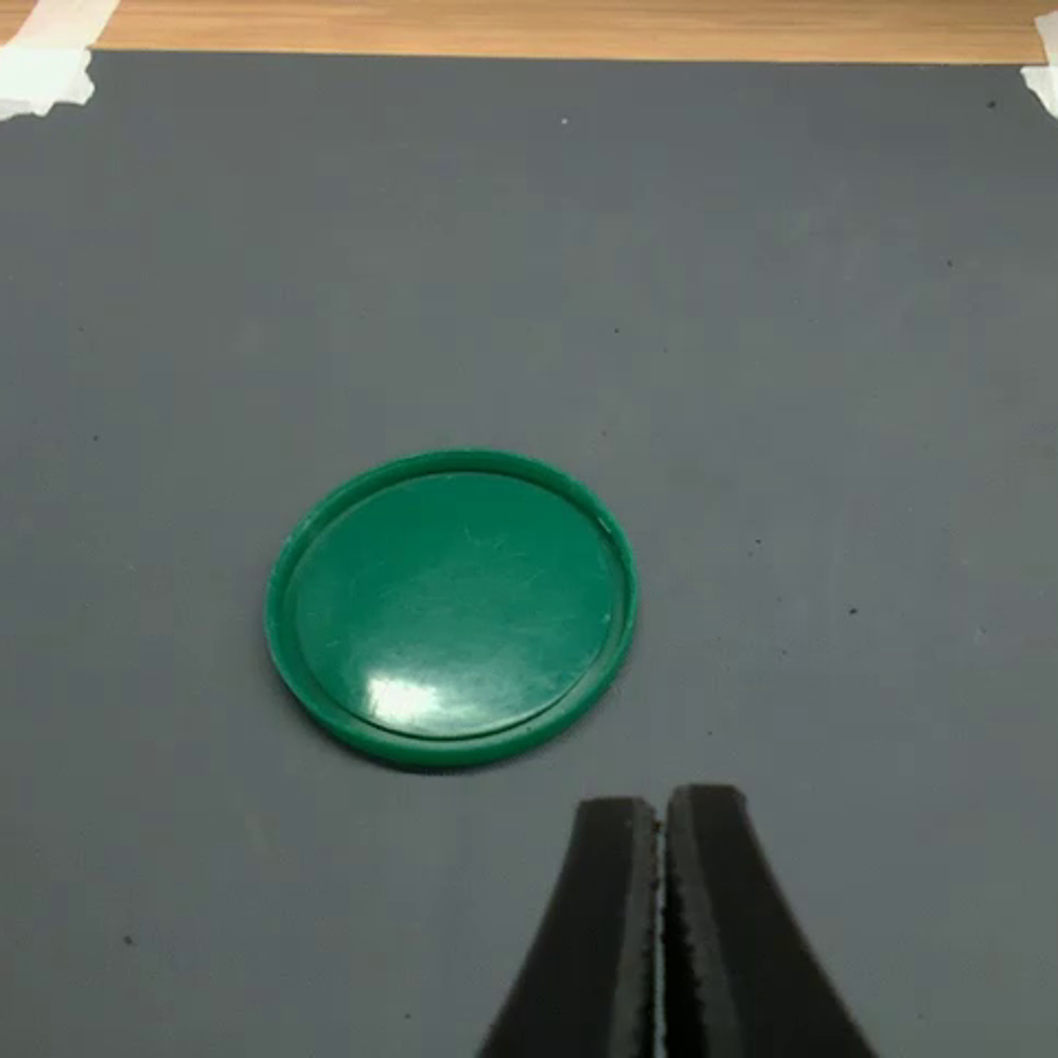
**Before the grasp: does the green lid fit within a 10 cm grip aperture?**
Yes.

